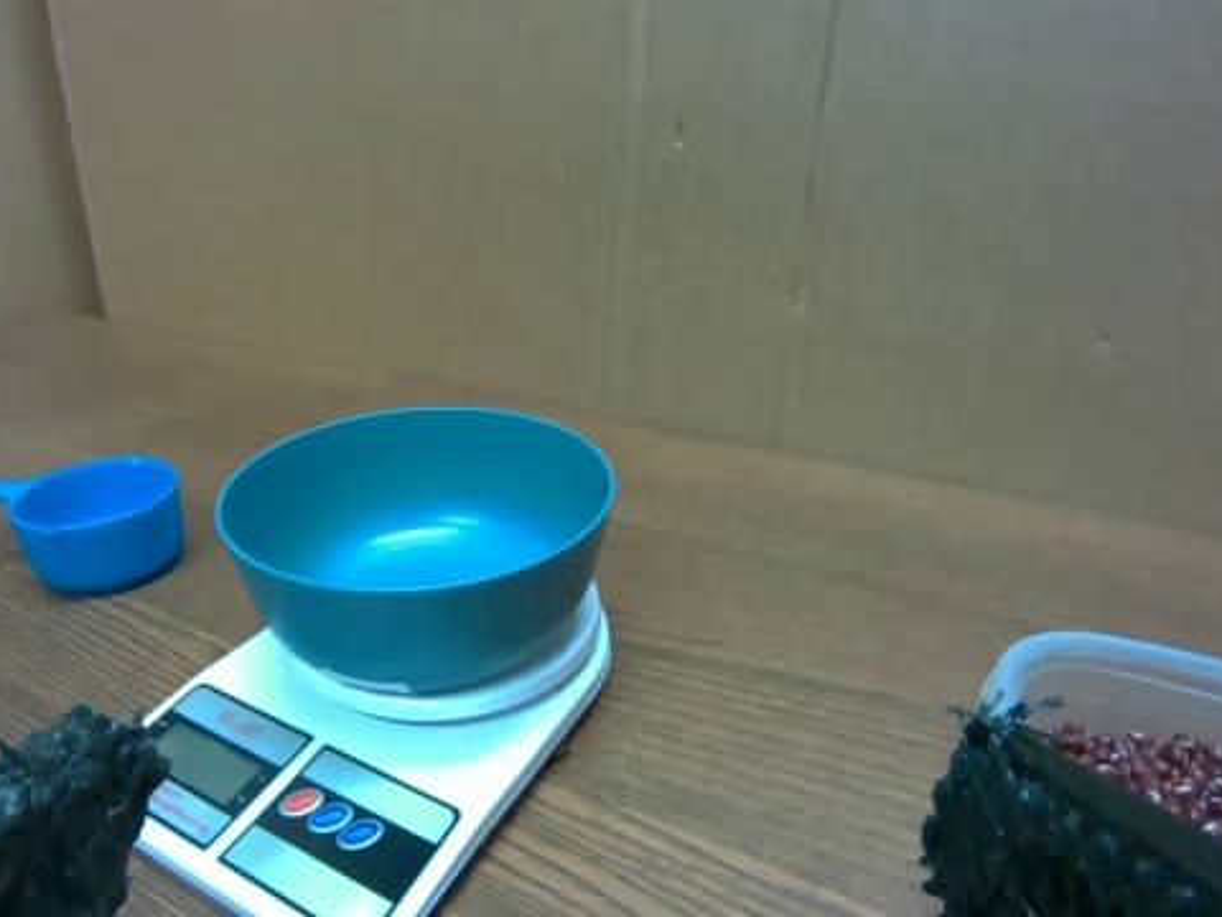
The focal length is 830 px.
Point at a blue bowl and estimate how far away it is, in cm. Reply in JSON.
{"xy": [411, 523], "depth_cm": 43.2}
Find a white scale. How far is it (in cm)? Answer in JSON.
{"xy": [342, 788], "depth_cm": 30.8}
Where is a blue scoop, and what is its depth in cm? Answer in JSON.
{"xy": [82, 538], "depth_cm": 43.5}
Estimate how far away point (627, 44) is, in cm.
59.4
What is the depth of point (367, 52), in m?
0.696
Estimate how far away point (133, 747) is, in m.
0.091
